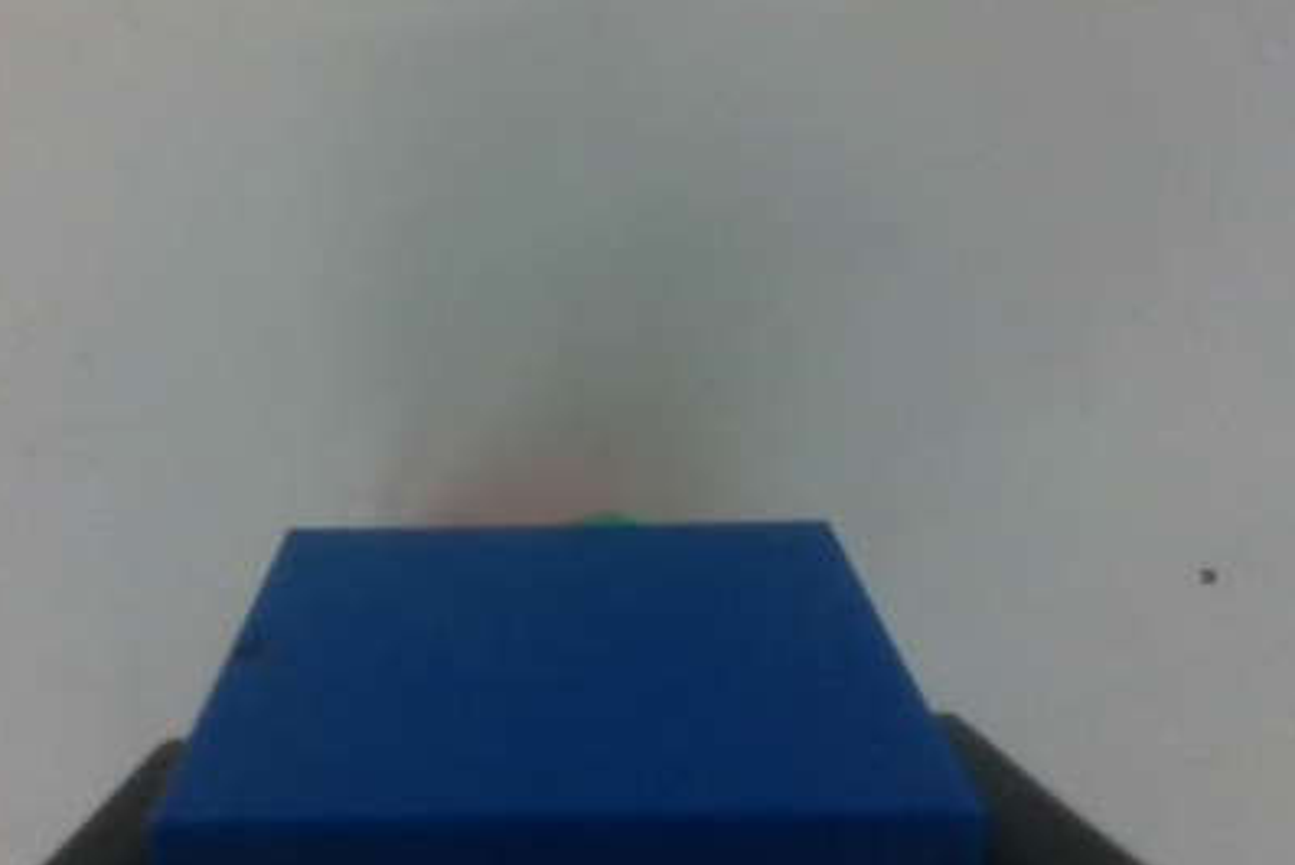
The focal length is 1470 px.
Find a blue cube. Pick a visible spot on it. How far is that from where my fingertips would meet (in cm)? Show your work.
Where the fingertips would meet: pixel (594, 832), depth ≈ 11.9 cm
Blue cube: pixel (572, 824), depth ≈ 8.6 cm
Forward = object depth - fingertip depth = 8.6 - 11.9 = -3.3 cm
Right of the fingertips ≈ -0.2 cm
Down from the fingertips ≈ -0.8 cm
Straight-line distance = √(forward² + right² + down²) = √((-3.3)² + (-0.2)² + (-0.8)²) = 3.4 cm
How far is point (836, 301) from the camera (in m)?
0.28
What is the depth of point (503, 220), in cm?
27.3
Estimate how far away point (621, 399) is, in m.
0.28
